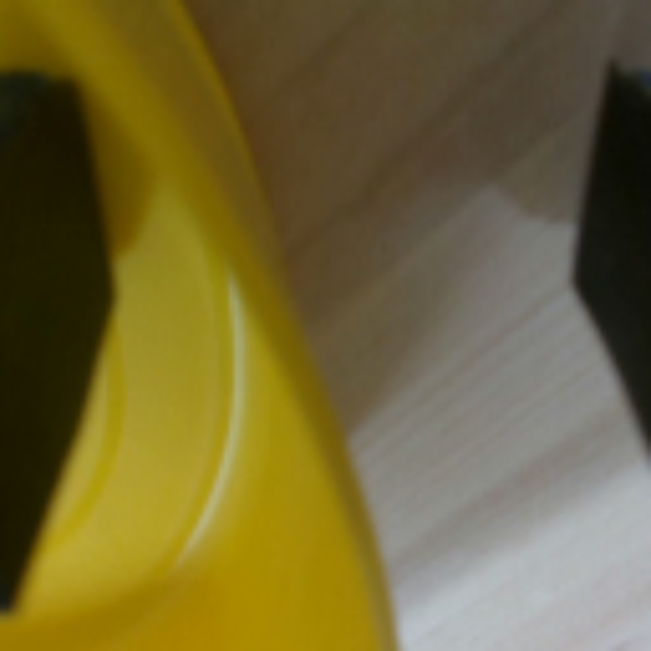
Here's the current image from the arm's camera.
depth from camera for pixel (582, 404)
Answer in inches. About 3.6 in
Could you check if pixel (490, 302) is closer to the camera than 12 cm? Yes
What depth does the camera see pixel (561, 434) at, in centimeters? About 9.3 cm
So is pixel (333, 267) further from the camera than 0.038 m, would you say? Yes
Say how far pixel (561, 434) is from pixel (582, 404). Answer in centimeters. About 0.5 cm
